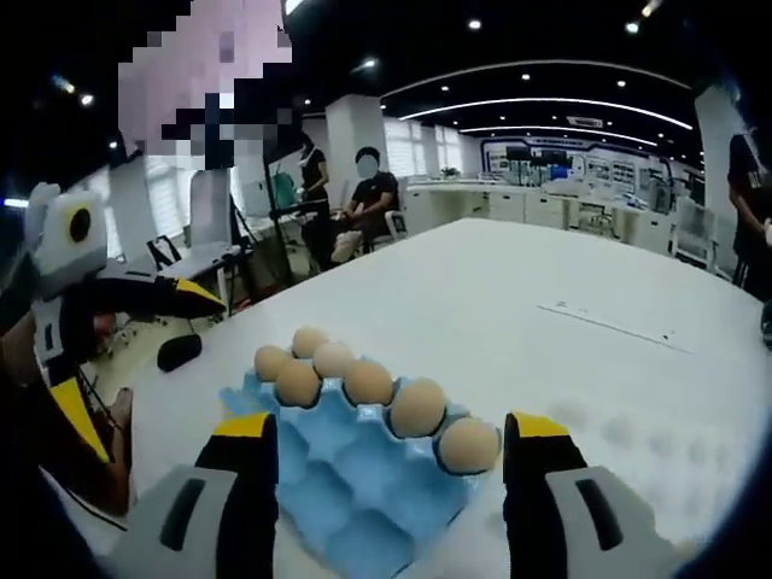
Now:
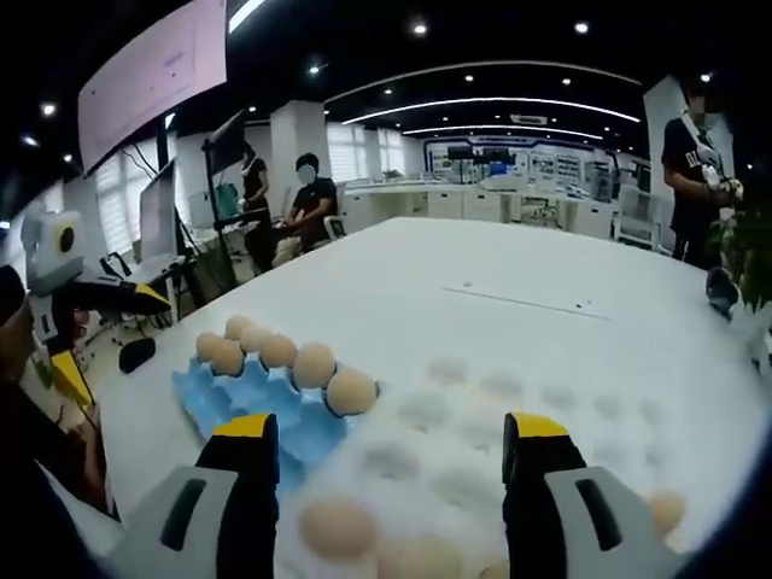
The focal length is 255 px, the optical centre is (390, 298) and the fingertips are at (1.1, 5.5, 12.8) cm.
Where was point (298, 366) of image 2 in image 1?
[395, 401]
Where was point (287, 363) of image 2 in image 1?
[380, 398]
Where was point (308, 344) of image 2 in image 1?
[399, 372]
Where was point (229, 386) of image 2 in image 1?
[301, 421]
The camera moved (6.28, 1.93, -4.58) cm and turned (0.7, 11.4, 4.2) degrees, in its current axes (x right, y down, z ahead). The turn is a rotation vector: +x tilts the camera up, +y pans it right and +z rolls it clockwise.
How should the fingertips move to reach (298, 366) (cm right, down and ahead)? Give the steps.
Same point in image 1: (395, 401)
Lens distortion: too large to triangulate
Depth ~ 22.1 cm
Right of the camera ~ -8.6 cm
Down from the camera ~ 6.3 cm
Offset = (right, down, depth) - fingertips = (-8.6, 6.3, 22.1) - (1.1, 5.5, 12.8) = (-9.7, 0.8, 9.3) cm
Between the fingers? no
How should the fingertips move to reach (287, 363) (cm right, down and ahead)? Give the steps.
Same point in image 1: (380, 398)
Lens distortion: too large to triangulate
Depth ~ 23.5 cm
Right of the camera ~ -10.3 cm
Down from the camera ~ 6.5 cm
Offset = (right, down, depth) - fingertips = (-10.3, 6.5, 23.5) - (1.1, 5.5, 12.8) = (-11.4, 1.0, 10.7) cm
Between the fingers? no
